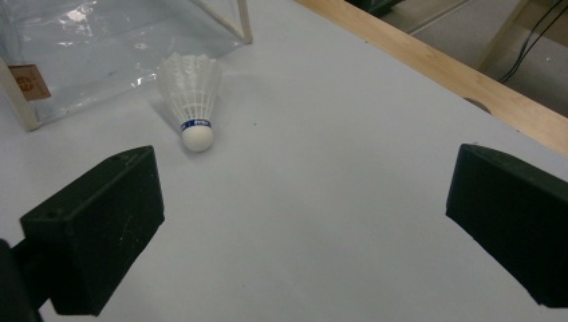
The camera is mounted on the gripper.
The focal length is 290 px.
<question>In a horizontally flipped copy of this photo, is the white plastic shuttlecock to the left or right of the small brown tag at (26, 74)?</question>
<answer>left</answer>
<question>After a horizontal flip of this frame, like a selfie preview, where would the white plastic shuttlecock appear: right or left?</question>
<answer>right</answer>
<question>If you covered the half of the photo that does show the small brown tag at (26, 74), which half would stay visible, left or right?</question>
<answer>right</answer>
